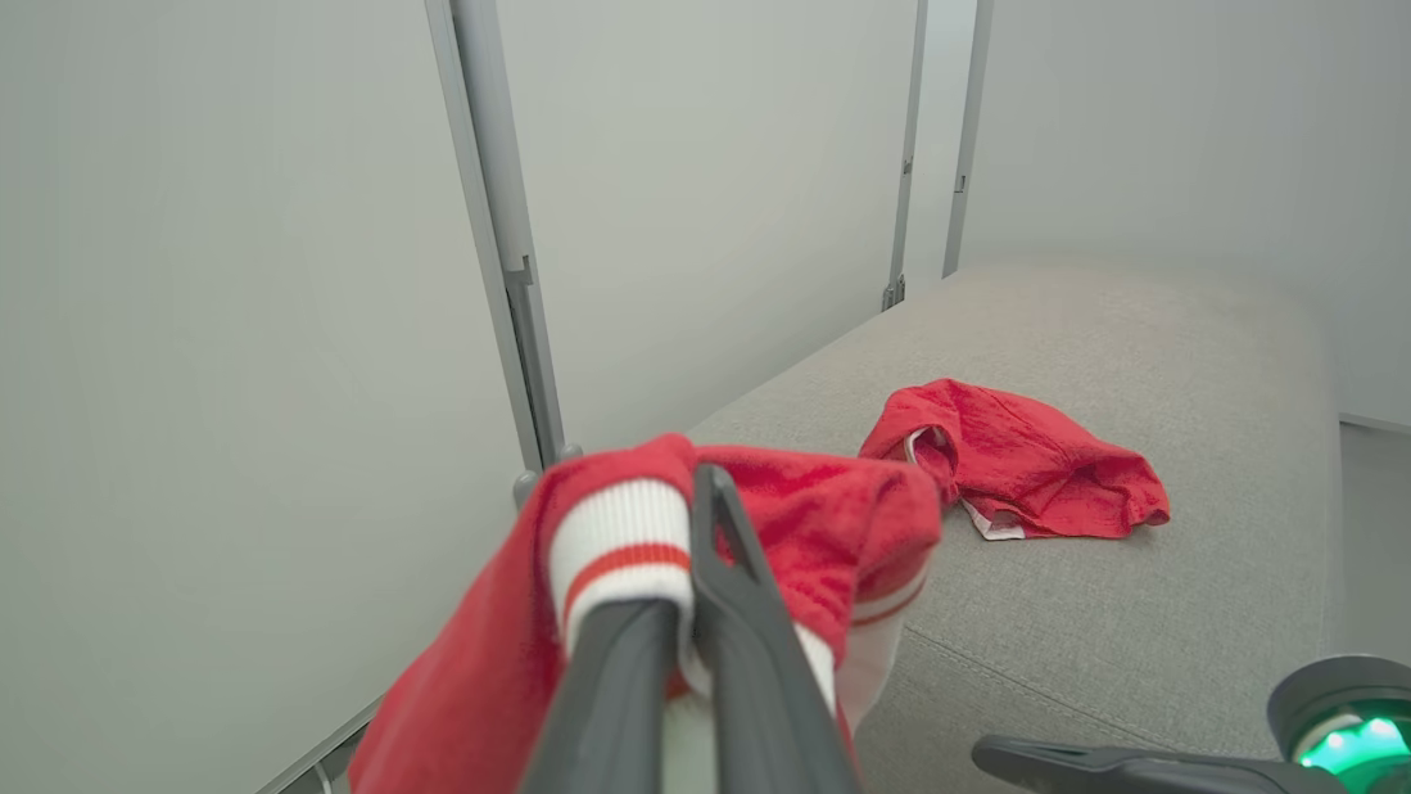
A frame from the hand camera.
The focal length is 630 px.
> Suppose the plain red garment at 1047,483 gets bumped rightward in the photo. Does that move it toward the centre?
no
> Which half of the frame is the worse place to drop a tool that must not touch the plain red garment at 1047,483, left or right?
right
